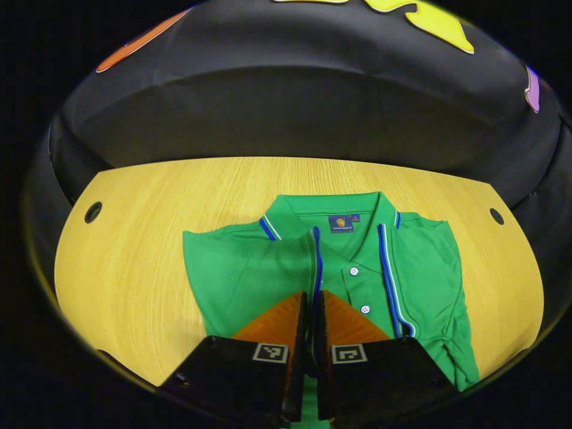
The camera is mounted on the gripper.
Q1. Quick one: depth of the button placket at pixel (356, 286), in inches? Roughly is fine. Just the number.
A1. 6

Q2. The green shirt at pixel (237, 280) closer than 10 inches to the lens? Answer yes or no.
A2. Yes.

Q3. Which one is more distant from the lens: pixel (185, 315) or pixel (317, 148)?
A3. pixel (317, 148)

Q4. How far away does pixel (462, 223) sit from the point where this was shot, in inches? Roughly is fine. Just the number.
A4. 8

